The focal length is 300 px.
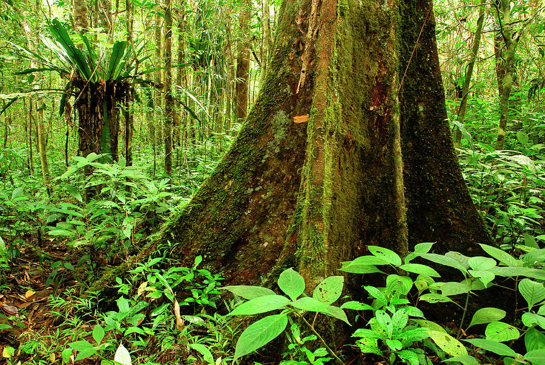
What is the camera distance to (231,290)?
106cm

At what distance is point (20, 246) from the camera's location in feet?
8.91

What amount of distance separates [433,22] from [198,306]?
2.69m

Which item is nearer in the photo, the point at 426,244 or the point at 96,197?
the point at 426,244

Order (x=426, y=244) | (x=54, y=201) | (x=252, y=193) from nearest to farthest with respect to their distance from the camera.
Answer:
(x=426, y=244), (x=252, y=193), (x=54, y=201)

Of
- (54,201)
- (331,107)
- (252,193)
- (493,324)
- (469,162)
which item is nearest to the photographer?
(493,324)

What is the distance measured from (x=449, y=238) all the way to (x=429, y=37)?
1512 mm

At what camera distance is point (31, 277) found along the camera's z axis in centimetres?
243

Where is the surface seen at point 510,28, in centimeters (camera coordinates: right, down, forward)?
(277, -178, 349)

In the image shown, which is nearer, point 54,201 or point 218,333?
point 218,333

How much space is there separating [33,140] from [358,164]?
30.4ft

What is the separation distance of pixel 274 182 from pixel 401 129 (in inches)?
39.0

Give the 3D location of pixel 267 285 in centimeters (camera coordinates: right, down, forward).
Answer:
(-3, 56, 164)

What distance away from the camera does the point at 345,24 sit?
198 cm

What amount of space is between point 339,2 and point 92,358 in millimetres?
2564

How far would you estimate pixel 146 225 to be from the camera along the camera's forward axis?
276 centimetres

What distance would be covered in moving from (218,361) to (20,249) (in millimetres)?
2570

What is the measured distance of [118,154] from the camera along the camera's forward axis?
315cm

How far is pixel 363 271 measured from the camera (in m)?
1.36

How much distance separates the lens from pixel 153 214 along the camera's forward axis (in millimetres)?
2836

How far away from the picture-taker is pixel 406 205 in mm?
2072

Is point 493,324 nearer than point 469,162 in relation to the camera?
Yes

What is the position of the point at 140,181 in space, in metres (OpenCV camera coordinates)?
(-1.25, -0.01, 2.83)
